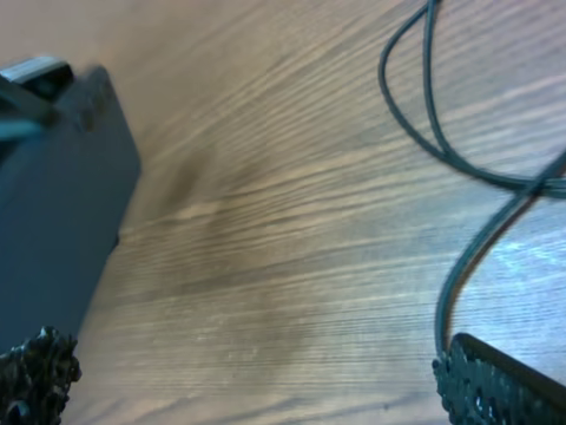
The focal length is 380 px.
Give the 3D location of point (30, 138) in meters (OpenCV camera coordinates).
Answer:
(-0.106, -0.031, 0.154)

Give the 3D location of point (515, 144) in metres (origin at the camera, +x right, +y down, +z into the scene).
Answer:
(0.133, -0.039, 0.224)

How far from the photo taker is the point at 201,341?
303mm

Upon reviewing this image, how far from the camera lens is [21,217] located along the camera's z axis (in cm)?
13.3

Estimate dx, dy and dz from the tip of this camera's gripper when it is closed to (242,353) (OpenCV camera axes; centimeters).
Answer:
(-2.5, 6.9, 18.4)

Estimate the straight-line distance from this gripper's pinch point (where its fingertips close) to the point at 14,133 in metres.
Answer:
0.14

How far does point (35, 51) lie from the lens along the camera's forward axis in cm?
62.0

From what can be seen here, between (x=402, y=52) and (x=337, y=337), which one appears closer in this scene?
(x=337, y=337)

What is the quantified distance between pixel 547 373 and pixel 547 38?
18.8cm

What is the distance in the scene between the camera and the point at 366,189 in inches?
10.48

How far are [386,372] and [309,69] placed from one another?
241mm

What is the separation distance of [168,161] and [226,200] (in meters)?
0.10

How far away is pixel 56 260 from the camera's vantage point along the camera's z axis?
0.503 ft

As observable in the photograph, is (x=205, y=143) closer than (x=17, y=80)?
No

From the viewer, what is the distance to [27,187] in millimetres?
137

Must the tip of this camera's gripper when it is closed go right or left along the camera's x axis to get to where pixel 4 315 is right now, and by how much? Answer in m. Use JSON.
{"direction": "left", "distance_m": 0.087}

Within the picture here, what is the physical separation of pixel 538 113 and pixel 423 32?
0.334ft

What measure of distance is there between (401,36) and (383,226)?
14.6 centimetres

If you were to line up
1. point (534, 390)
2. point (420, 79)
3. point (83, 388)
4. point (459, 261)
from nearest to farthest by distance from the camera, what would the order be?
point (534, 390)
point (459, 261)
point (420, 79)
point (83, 388)

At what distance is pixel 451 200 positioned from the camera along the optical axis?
234mm

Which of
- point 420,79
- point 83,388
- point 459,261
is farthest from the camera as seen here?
point 83,388

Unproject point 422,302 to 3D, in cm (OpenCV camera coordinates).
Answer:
(8.1, 5.2, 22.5)

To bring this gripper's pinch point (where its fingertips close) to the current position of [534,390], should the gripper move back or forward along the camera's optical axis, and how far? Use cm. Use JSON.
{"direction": "back", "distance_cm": 2.6}

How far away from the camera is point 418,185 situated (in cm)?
24.7

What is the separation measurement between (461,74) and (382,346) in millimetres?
180

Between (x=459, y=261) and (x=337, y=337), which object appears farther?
(x=337, y=337)

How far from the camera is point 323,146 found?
11.64 inches
